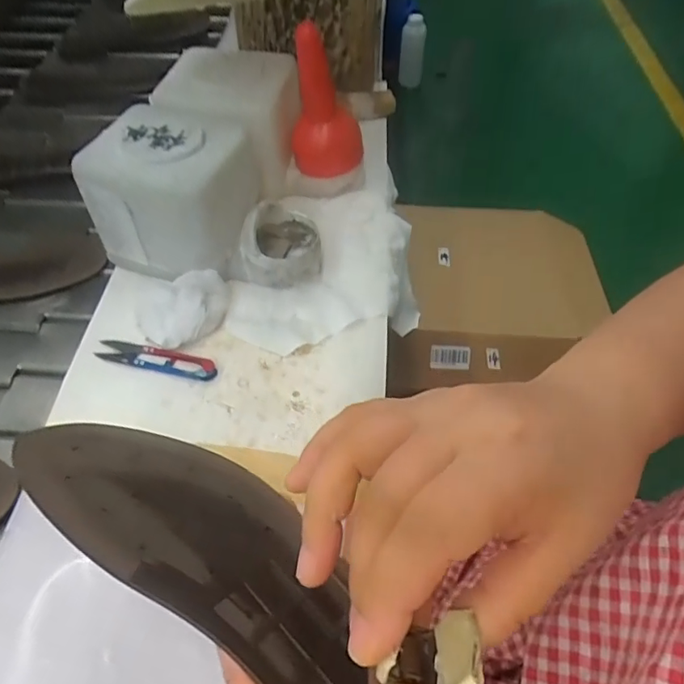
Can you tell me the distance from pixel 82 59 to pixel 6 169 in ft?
0.80

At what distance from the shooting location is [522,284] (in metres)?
0.87

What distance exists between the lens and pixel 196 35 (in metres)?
0.85

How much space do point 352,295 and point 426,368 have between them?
0.25 m

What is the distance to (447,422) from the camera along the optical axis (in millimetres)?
191

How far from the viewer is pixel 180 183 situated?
42.1 centimetres

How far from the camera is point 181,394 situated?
42.1cm

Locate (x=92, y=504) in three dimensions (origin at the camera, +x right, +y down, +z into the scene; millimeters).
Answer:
(-105, 68, 227)

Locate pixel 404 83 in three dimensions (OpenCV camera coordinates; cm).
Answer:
(20.7, -85.5, 178.8)

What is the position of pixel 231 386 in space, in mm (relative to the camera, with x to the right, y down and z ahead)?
(-87, 35, 426)

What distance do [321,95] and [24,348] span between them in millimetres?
370

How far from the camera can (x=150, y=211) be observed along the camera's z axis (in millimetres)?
435

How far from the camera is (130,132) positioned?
436mm

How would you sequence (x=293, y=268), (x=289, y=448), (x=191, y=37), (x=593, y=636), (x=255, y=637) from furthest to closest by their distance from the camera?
(x=191, y=37)
(x=293, y=268)
(x=289, y=448)
(x=593, y=636)
(x=255, y=637)

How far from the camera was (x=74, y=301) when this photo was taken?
54.4cm

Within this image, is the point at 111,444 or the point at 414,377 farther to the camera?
the point at 414,377

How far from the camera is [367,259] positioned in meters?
0.52

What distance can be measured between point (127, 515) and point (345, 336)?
0.26m

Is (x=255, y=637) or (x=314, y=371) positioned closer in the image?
(x=255, y=637)

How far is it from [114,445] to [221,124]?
0.30 m

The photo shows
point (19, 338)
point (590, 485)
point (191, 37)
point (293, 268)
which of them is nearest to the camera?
point (590, 485)

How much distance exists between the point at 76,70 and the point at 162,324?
562 millimetres

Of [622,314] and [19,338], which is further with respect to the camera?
[19,338]
